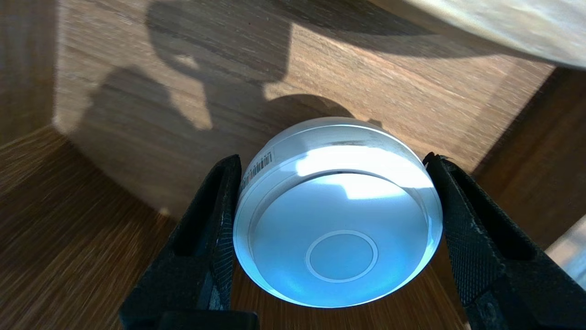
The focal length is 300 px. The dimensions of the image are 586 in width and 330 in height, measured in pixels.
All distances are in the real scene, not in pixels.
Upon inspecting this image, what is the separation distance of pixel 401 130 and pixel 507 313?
0.394 feet

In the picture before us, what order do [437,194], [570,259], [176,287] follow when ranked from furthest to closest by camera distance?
[570,259]
[437,194]
[176,287]

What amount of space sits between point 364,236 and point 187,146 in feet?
0.409

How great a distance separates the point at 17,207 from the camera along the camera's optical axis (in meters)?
0.134

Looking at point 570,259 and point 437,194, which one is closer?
point 437,194

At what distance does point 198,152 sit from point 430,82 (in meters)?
0.137

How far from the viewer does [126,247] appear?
164 mm

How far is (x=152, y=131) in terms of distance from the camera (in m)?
0.172

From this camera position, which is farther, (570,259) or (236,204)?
(570,259)

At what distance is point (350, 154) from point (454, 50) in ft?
0.361

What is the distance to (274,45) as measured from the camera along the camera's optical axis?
0.494 ft

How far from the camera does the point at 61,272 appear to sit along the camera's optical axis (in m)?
0.134

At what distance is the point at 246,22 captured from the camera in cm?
14.5

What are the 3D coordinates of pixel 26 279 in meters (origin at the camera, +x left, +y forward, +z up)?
(0.110, 0.123, -0.047)

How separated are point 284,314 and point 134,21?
176mm

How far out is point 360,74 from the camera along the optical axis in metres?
0.157

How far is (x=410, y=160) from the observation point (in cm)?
8.9

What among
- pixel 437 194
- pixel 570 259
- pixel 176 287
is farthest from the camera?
pixel 570 259

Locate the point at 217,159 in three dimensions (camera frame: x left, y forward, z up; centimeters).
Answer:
(4.6, 18.1, 0.4)

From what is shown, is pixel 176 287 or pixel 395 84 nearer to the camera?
pixel 176 287

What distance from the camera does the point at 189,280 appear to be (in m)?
0.065

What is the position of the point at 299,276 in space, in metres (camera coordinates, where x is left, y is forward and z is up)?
(-0.002, 0.098, -0.036)

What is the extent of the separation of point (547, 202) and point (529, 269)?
104mm
